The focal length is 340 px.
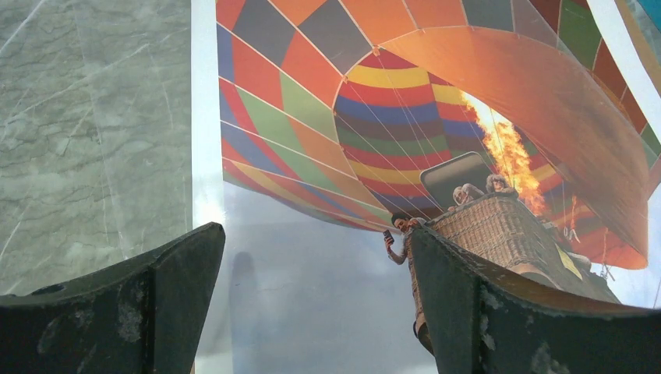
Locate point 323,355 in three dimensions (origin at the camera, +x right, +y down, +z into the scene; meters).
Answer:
(-0.003, 0.079, 0.158)

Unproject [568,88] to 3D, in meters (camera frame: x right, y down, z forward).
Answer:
(0.158, -0.067, 0.220)

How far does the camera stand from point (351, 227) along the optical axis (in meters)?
0.18

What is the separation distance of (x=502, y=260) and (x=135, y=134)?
0.22m

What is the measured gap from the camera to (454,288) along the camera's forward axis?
3.85 inches

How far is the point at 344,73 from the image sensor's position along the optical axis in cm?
21.7

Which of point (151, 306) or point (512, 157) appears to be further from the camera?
point (512, 157)

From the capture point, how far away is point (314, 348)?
0.522 feet

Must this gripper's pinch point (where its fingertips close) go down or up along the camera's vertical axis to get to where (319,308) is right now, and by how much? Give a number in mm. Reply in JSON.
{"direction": "down", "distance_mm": 41}

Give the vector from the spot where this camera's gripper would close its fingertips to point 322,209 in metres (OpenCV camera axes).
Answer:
(0.002, -0.007, 0.034)

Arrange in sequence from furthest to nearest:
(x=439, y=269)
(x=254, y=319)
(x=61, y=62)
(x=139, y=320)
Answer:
(x=61, y=62) > (x=254, y=319) > (x=439, y=269) > (x=139, y=320)

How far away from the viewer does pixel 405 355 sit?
6.26 inches

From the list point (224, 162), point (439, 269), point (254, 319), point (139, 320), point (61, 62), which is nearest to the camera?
point (139, 320)

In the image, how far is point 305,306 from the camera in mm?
166

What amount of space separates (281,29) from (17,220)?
190mm

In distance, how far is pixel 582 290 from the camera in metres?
0.17

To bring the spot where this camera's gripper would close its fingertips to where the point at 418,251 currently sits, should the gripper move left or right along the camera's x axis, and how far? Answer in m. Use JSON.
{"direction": "right", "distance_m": 0.042}

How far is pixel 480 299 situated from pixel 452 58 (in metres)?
0.19

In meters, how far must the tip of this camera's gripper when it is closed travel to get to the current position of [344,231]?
0.03

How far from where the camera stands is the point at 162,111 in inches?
8.03

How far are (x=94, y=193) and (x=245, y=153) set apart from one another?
0.09 metres

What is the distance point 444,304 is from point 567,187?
141mm

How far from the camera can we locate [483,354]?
0.08 meters

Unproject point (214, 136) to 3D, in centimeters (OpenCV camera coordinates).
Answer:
(-6.7, -3.1, 19.6)

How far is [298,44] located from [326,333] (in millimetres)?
178

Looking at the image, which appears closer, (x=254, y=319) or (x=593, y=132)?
(x=254, y=319)

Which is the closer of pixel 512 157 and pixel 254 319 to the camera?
pixel 254 319
